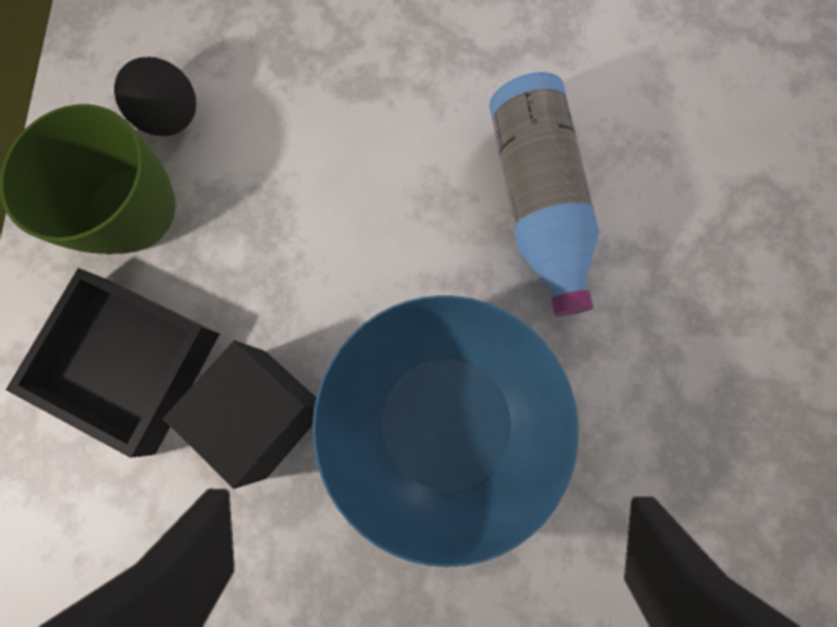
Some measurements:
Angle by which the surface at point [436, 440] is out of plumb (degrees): 90
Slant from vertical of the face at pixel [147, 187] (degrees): 3
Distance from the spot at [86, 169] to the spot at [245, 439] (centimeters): 30.4
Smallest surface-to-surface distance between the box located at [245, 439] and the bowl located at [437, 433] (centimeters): 1.0
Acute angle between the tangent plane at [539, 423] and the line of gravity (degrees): 39
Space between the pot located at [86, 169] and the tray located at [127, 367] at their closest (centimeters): 1.4
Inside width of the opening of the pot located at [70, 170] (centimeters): 11.1
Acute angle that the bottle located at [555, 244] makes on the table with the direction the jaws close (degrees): 80
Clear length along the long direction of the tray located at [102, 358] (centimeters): 11.0
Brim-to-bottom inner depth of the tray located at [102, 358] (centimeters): 2.6
